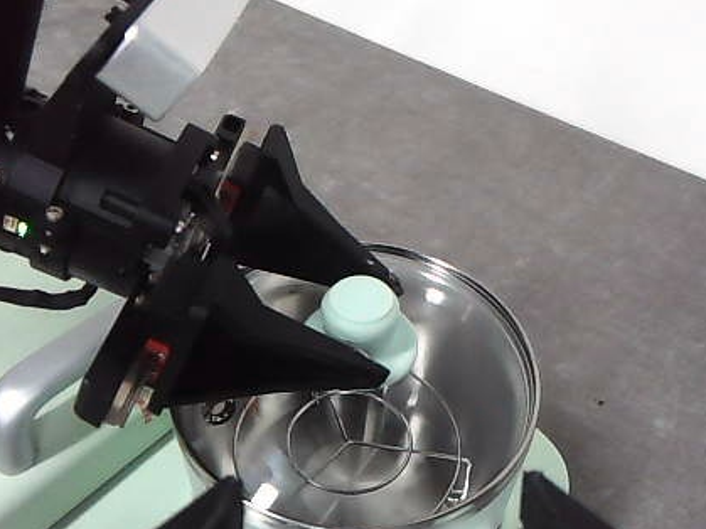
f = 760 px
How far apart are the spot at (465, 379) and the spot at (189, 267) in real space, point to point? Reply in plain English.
0.161 m

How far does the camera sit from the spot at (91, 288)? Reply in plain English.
Approximately 0.329 m.

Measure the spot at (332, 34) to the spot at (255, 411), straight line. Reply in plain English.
Best guess: 0.600 m.

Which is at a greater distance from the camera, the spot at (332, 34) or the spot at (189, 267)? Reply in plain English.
Probably the spot at (332, 34).

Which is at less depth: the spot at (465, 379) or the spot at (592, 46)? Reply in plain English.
Going with the spot at (465, 379).

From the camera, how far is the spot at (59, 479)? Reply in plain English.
That's 0.348 m.

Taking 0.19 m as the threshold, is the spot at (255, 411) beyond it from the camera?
Yes.

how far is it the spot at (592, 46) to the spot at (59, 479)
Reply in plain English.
They're about 0.579 m apart.

